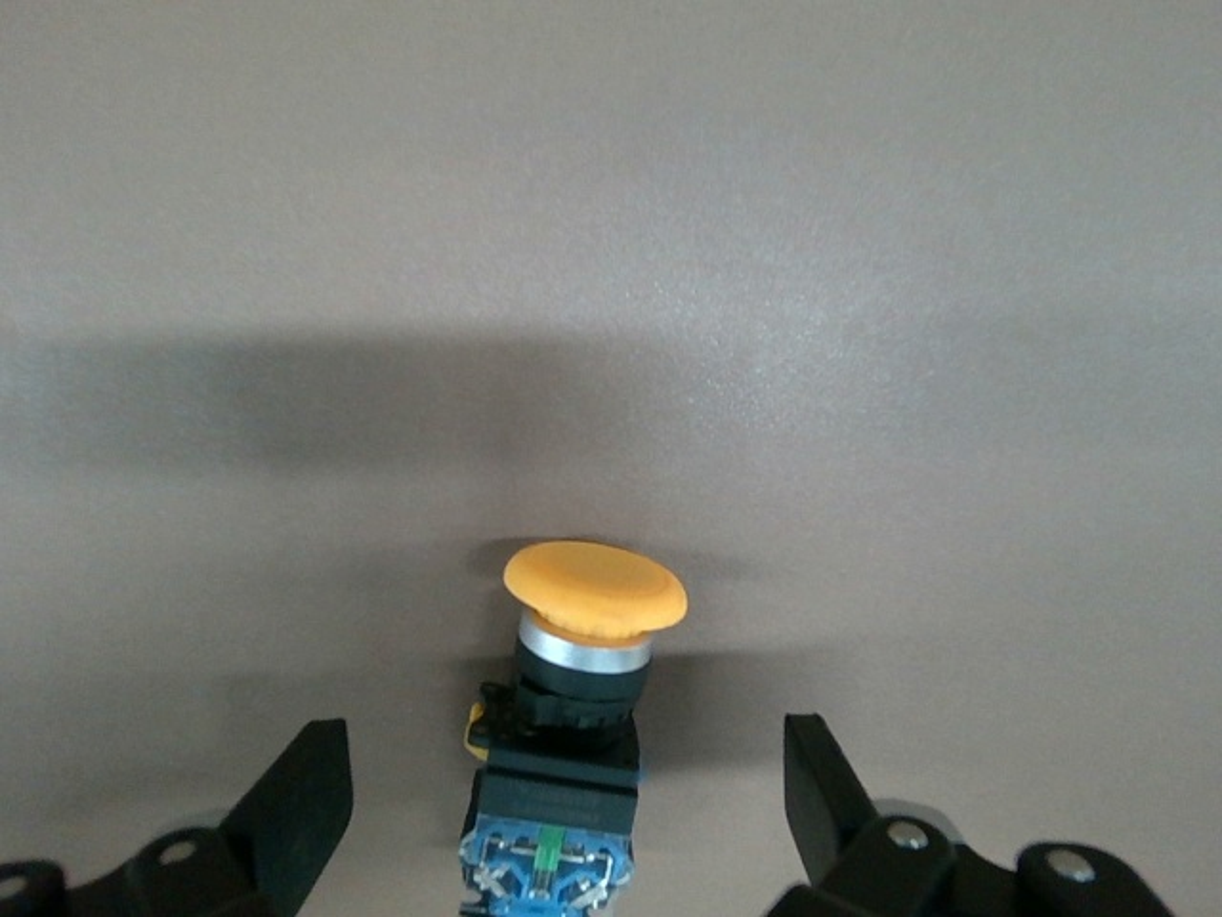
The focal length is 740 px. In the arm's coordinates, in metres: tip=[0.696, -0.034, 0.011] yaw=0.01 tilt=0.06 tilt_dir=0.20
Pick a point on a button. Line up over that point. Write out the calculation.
Button: at (568, 717)
Where the gripper would land: (566, 730)
Error right in the image ≈ 0.001 m
Error up in the image ≈ 0.007 m
Image right, in the arm's axes = (cos(yaw), sin(yaw)) = (cos(0.01), sin(0.01)) = (1.000, 0.010)
Image up, in the arm's axes = (-sin(yaw), cos(yaw)) = (-0.010, 1.000)
Move = error right × image right + error up × image up = 0.001 × (1.000, 0.010) + 0.007 × (-0.010, 1.000) = (0.001, 0.007) m
Goal = tip + move = (0.696, -0.034) + (0.001, 0.007) = (0.697, -0.027) m
Length of the move = √(0.001² + 0.007²) = 0.007 m
Lined up to begin with (within 0.02 m)? 0.007 < 0.02, so yes
